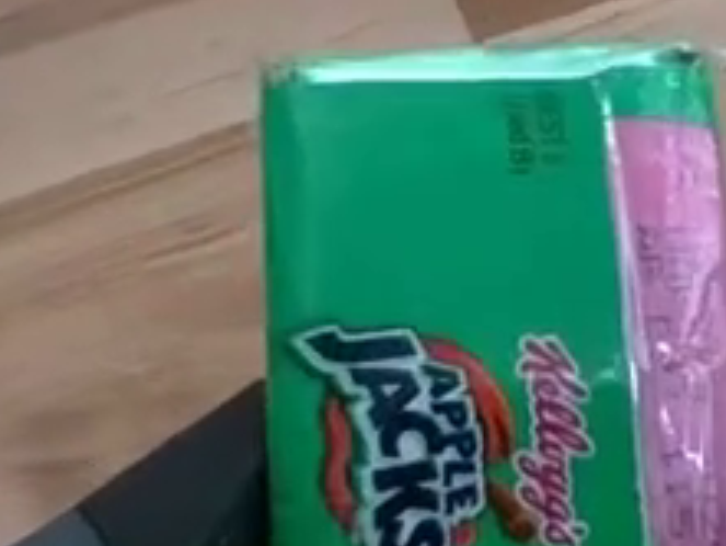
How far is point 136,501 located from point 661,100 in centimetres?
5.1

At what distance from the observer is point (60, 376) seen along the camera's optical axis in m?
0.217

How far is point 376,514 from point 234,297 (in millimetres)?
140

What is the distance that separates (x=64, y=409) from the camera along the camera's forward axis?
0.215 meters

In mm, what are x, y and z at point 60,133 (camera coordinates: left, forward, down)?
(65, 231, -30)

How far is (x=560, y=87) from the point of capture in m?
0.087

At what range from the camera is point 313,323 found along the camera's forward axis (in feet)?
0.285

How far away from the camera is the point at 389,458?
0.275ft

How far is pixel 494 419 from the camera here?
83 millimetres

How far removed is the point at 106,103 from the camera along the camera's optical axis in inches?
9.14

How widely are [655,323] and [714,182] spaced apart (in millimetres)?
13

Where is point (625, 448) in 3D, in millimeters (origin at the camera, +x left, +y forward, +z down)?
(-20, 82, 14)

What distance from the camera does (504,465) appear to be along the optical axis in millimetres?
82

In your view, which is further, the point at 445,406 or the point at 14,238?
the point at 14,238

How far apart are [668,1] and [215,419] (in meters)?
0.179

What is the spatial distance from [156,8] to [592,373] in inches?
7.11

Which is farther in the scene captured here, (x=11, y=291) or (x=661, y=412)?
(x=11, y=291)

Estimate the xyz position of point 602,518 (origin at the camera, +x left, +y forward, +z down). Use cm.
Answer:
(-1.8, 8.1, 1.9)

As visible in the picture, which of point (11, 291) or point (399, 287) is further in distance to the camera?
point (11, 291)

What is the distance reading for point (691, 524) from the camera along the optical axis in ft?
0.267
